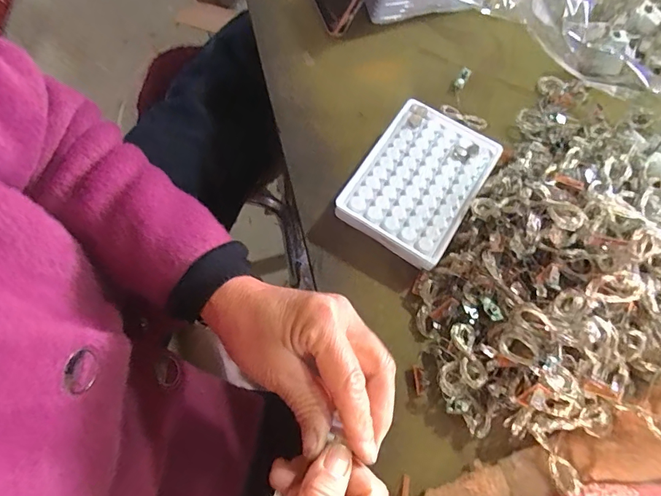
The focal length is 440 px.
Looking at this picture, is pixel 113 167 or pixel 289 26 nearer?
pixel 113 167

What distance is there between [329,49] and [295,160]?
0.452 feet

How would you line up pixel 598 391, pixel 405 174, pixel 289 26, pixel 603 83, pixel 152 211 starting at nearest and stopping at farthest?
pixel 598 391 → pixel 152 211 → pixel 405 174 → pixel 603 83 → pixel 289 26

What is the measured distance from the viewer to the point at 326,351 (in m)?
0.259

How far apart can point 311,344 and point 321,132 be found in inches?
8.99

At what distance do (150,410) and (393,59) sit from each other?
412mm

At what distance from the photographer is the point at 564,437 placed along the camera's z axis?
0.315 meters

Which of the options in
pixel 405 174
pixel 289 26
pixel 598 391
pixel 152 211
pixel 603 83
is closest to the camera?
pixel 598 391

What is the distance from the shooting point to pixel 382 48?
0.456m

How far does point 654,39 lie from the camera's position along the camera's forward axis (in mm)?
437

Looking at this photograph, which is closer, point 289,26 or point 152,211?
point 152,211

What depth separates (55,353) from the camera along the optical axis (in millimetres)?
248

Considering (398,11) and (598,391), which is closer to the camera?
(598,391)

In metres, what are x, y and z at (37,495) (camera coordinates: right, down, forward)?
(-0.157, 0.133, 0.235)

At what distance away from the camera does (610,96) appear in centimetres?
41.7

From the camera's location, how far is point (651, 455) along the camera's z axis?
28.0 centimetres

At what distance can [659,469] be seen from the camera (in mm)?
276

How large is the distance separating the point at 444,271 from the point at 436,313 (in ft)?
0.112

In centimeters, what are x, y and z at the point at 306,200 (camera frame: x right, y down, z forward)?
(-2.1, -4.2, 38.9)

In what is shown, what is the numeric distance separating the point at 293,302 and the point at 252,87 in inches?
16.02

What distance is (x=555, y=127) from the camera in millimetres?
411

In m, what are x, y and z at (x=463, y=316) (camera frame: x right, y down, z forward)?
(0.103, 0.053, 0.340)

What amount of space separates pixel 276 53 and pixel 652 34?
37.9cm
